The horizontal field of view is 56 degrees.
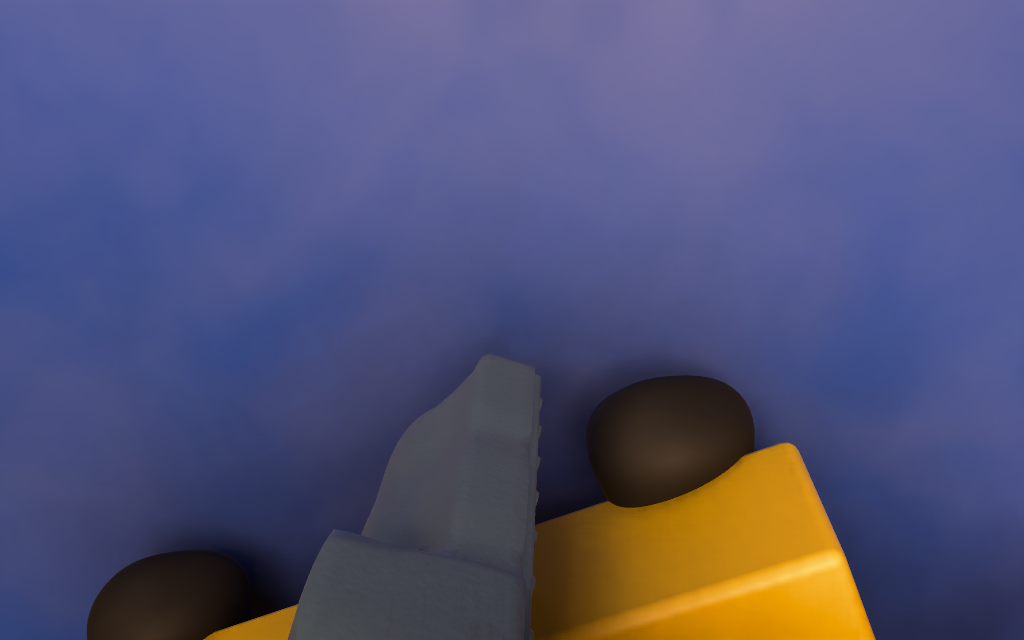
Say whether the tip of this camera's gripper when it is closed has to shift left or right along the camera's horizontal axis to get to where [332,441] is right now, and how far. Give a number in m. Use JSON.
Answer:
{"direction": "left", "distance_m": 0.033}

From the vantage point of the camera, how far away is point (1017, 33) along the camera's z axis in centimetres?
14.1

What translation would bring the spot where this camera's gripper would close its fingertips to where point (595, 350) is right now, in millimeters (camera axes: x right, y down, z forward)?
(14, -16, 15)

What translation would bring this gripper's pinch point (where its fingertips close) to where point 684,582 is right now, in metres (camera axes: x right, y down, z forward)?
(0.022, 0.013, -0.024)

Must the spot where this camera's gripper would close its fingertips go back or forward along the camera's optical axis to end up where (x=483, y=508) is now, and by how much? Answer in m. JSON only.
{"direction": "back", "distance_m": 0.045}

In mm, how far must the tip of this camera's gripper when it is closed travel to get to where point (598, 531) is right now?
17

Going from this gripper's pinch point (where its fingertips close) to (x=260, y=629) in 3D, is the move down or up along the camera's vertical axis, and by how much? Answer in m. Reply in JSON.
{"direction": "down", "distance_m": 0.029}

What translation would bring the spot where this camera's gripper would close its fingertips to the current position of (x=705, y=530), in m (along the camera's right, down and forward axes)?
(0.026, 0.008, -0.016)

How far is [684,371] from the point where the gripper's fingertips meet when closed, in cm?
3.5

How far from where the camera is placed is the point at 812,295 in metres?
0.158

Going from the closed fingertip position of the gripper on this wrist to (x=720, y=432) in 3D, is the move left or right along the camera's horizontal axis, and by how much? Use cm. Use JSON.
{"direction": "right", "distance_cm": 3.1}

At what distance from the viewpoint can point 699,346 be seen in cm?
16.3

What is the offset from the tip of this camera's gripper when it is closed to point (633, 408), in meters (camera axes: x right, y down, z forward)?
(0.018, -0.008, -0.003)

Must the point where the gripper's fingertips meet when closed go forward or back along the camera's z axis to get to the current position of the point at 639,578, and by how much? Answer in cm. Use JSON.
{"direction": "back", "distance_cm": 1.9}

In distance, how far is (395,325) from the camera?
0.539ft

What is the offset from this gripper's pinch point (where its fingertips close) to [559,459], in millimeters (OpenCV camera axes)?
(8, 3, 23)

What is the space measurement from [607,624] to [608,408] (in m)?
0.036

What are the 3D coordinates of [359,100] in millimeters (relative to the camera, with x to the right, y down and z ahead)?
(-24, -34, 150)

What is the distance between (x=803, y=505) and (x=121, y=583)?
114 millimetres

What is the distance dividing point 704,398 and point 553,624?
1.65 inches
